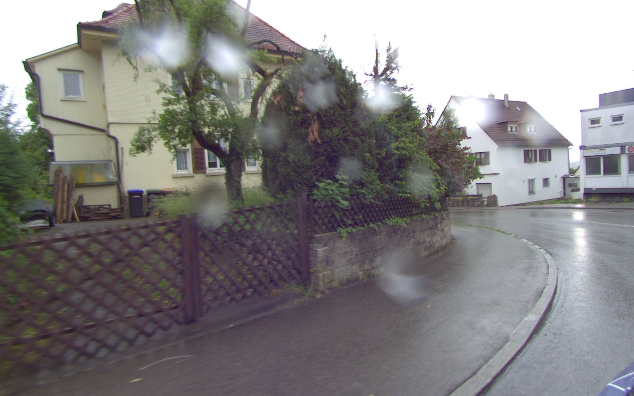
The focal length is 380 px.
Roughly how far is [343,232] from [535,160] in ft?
135

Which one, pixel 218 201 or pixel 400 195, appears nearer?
pixel 400 195

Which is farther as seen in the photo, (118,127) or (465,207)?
(465,207)

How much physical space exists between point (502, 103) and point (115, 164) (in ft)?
140

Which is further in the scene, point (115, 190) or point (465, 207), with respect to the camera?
point (465, 207)

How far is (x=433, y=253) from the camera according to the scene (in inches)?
393

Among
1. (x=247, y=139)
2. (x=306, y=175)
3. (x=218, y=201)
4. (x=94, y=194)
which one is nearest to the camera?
(x=306, y=175)

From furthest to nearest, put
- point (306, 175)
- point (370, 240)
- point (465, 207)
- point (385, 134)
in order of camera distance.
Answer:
point (465, 207) → point (385, 134) → point (370, 240) → point (306, 175)

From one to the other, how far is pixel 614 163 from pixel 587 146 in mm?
4300

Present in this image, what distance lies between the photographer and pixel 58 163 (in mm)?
15065

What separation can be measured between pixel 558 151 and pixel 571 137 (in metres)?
3.32

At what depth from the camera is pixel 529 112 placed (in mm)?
45529

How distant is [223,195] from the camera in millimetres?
9336

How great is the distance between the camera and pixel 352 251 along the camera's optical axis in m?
6.73

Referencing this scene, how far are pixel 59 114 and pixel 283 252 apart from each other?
1348 cm

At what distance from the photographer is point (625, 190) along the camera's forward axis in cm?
2846

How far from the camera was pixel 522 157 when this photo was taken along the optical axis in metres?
39.5

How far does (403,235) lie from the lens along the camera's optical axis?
8.48 meters

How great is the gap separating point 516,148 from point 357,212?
123ft

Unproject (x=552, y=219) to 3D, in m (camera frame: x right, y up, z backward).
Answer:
(12.77, -1.09, -20.94)

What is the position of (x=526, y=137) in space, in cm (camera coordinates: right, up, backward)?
(2188, 608, -4017)

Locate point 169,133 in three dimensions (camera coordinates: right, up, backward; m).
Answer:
(-3.43, 1.45, -8.86)

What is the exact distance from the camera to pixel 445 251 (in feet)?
35.2
